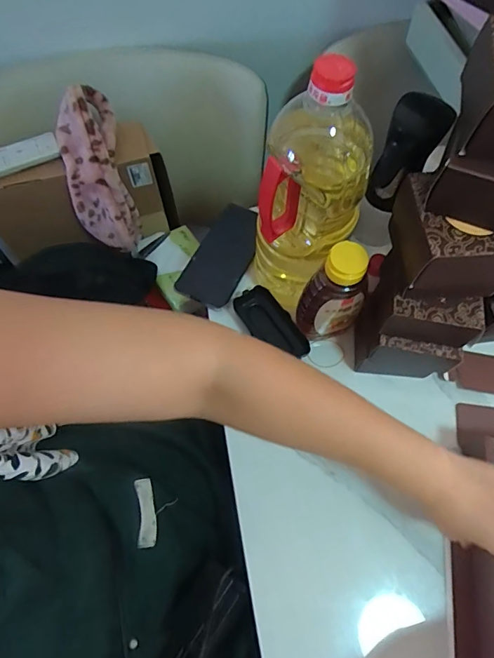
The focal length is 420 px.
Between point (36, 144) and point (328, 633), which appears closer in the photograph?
point (328, 633)

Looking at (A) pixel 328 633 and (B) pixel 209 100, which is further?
(B) pixel 209 100

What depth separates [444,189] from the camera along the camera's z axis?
31.3 centimetres

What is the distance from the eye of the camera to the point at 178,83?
0.686 meters

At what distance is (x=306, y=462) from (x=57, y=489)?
267mm

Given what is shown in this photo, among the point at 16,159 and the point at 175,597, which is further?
the point at 16,159

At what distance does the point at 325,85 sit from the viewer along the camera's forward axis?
1.041 feet

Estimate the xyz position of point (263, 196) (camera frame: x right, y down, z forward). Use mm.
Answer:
(16, -127, 402)

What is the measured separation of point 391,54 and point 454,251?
522mm

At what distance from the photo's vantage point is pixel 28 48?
62.6 cm

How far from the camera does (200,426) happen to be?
1.817 feet

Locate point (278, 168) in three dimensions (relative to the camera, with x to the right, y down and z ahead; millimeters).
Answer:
(28, -144, 374)

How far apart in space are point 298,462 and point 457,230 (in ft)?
0.983

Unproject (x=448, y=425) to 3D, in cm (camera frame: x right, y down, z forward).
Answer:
(24.0, 11.5, 49.9)

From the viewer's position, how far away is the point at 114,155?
1.938 feet

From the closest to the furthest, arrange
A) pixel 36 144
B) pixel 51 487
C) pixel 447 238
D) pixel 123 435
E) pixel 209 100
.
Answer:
1. pixel 447 238
2. pixel 51 487
3. pixel 123 435
4. pixel 36 144
5. pixel 209 100

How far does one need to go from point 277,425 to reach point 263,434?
0.055 feet

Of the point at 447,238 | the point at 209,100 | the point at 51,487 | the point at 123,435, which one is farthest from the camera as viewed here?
the point at 209,100

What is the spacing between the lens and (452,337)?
1.353ft

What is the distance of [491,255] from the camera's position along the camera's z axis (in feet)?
1.048

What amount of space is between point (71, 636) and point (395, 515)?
0.335 m

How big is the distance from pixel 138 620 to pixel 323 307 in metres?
0.373

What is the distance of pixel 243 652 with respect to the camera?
1.463ft
